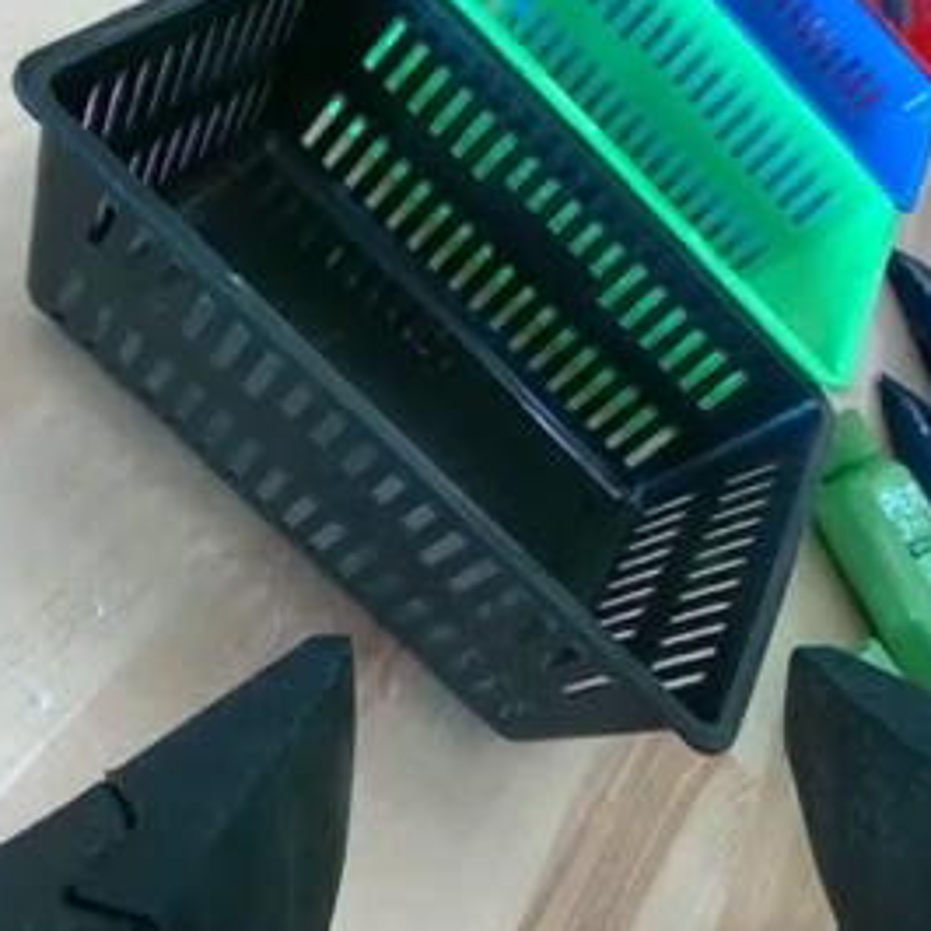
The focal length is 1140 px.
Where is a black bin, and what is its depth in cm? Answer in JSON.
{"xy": [390, 376], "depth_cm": 27.1}
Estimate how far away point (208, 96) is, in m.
0.238
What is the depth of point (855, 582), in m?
0.326
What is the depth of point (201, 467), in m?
0.230
